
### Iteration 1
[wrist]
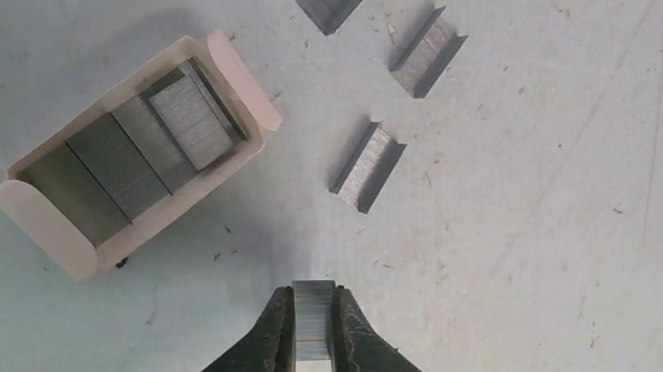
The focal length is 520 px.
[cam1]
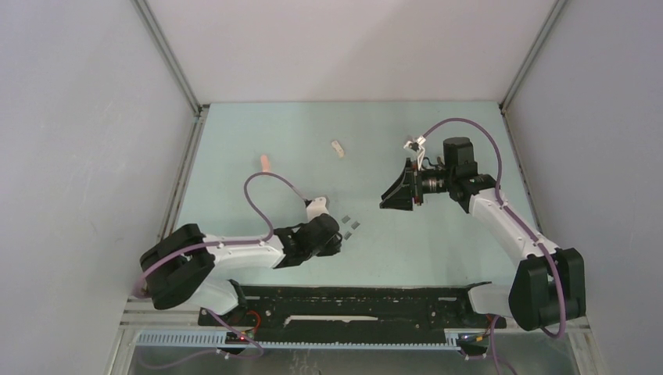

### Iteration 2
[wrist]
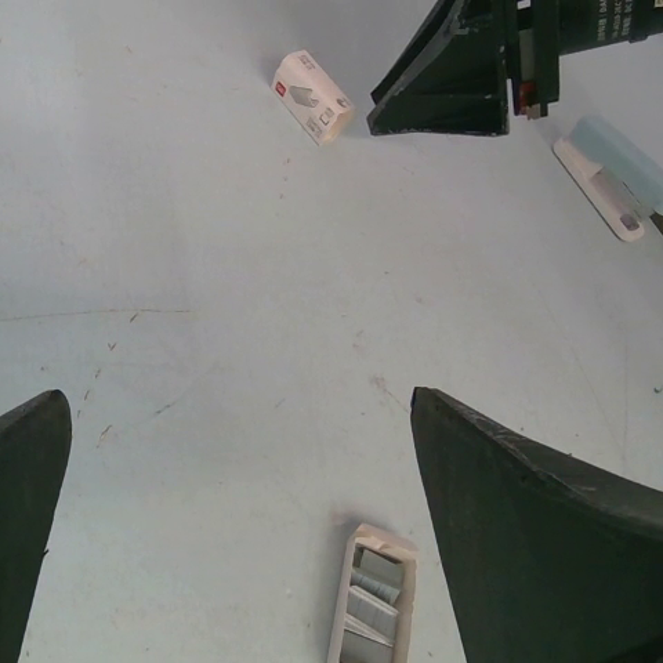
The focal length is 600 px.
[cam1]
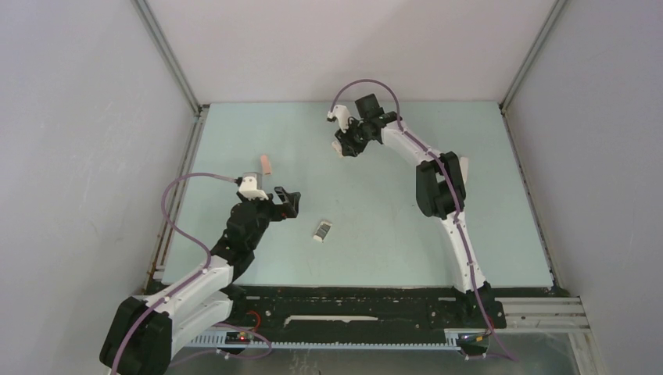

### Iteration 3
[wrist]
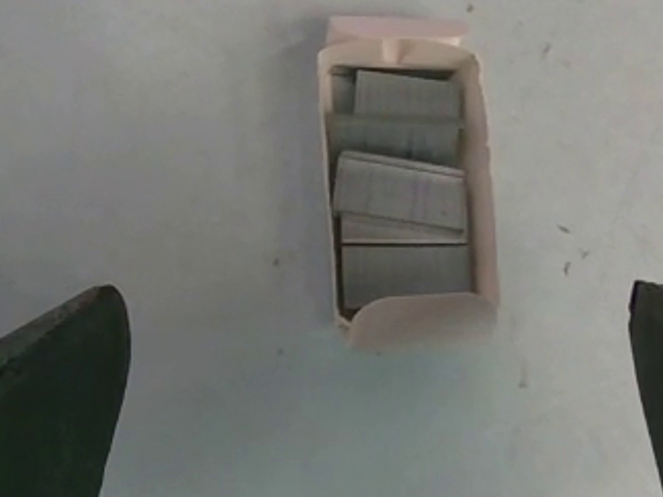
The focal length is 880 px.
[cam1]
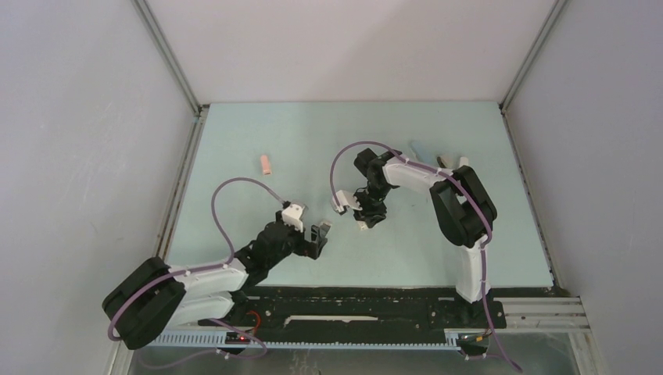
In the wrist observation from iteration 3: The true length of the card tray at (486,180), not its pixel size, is 2.6 in.
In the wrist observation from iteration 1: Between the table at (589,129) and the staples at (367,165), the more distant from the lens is the table.
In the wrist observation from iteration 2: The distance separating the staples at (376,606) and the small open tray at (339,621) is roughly 0.8 in.
